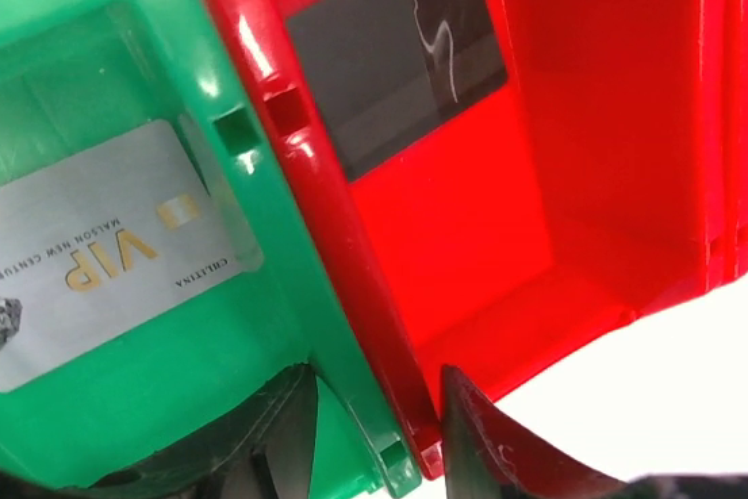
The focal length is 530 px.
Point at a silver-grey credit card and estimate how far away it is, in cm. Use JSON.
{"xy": [103, 240], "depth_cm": 16.0}
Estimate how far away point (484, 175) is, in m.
0.206
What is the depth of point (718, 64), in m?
0.143
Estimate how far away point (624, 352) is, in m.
0.295
